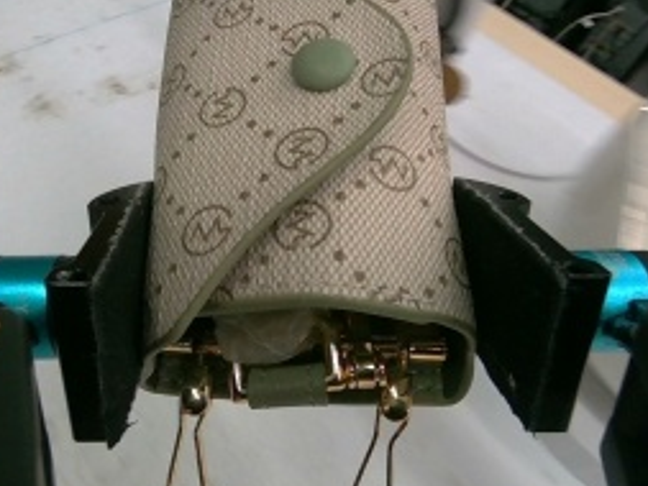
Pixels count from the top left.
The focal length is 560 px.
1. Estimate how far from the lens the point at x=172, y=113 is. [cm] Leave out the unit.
10.0
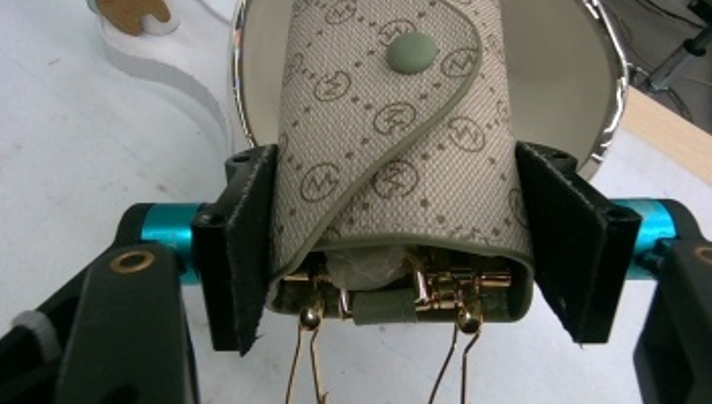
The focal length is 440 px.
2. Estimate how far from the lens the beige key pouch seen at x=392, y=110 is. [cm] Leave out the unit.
9.2
